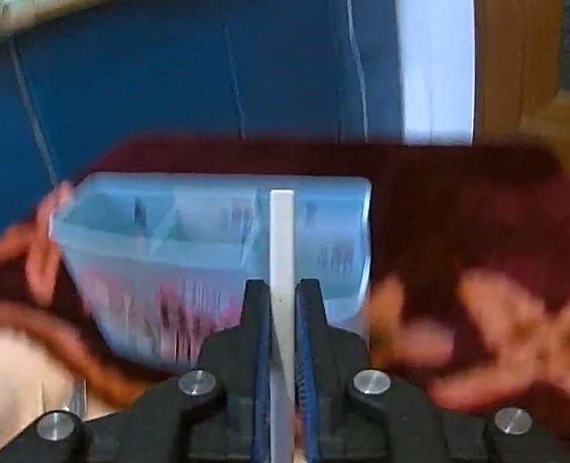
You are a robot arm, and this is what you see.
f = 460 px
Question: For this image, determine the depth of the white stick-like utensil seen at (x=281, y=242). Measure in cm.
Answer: Its depth is about 12.5 cm.

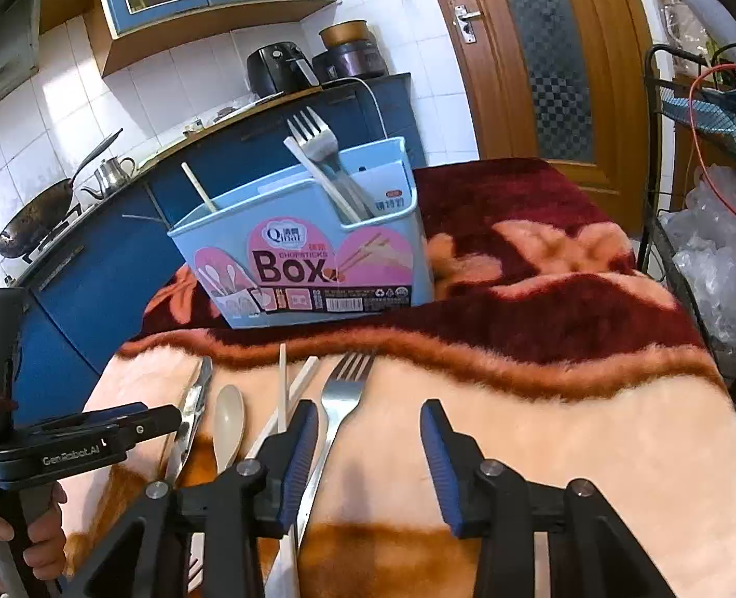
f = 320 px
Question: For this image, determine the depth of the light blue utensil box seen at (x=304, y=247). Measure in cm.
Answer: Its depth is about 20.2 cm.

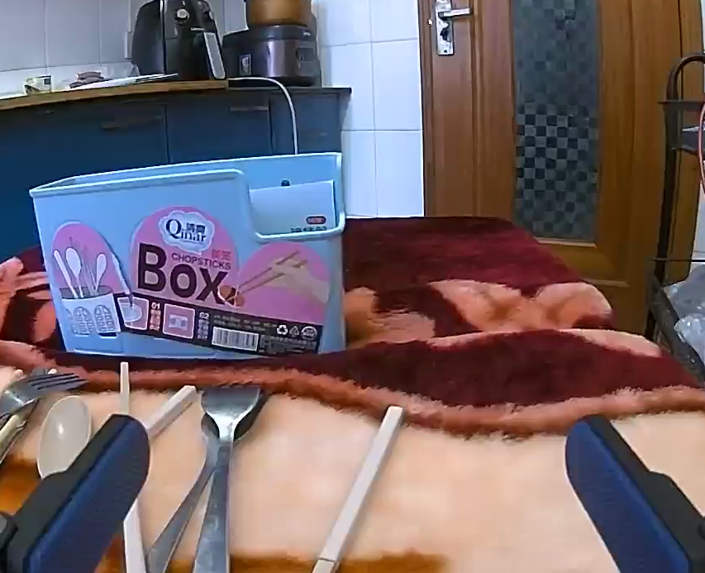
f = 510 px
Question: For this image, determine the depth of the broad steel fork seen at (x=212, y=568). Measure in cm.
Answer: Its depth is about 13.6 cm.

